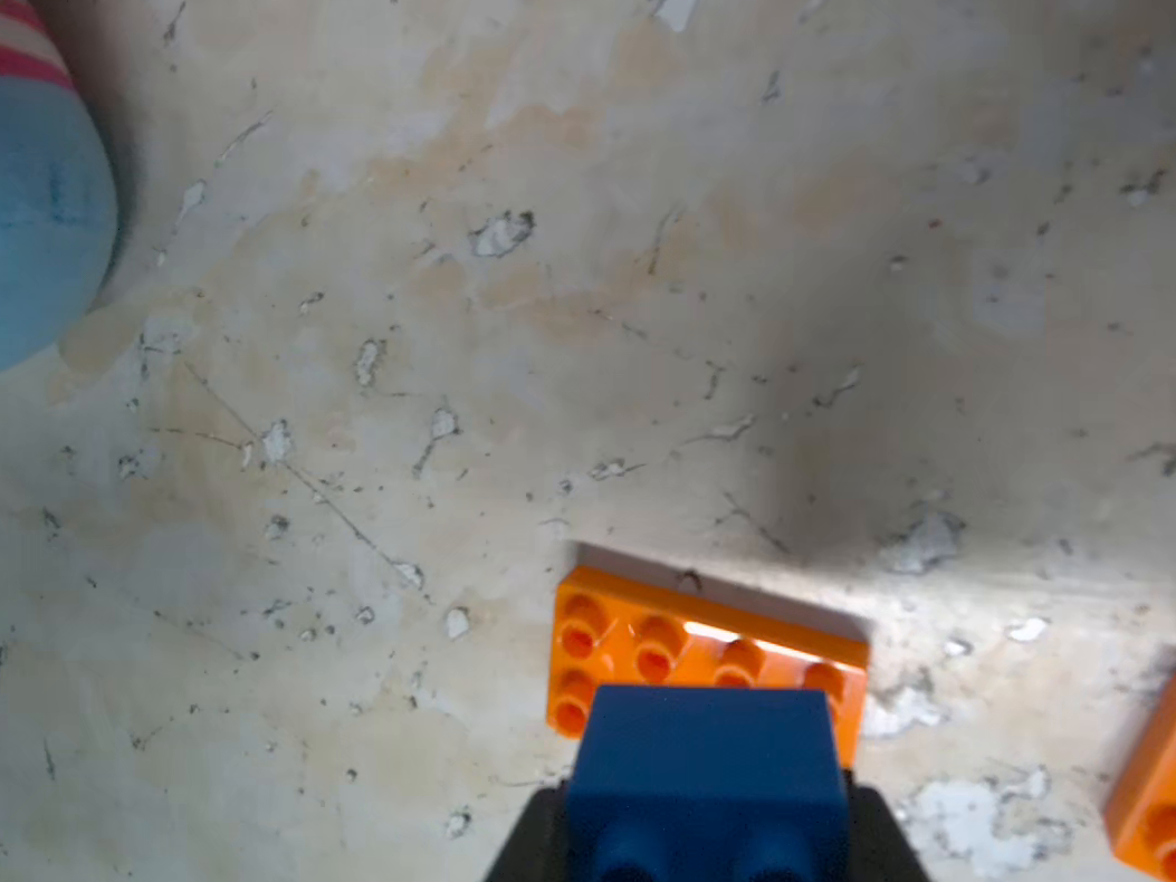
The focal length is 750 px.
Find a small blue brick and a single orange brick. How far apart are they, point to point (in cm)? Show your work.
Small blue brick: pixel (705, 852), depth ≈ 7.9 cm
Single orange brick: pixel (710, 646), depth ≈ 14.5 cm
Gap across the image ≈ 0.4 cm
Depth gap = 14.5 − 7.9 = 6.6 cm
Straight-line distance = √(gap across the image² + depth gap²) = √(0.4² + 6.6²) = 6.6 cm
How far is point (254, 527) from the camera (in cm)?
18.3
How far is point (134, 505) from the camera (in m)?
0.193
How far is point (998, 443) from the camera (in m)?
0.132
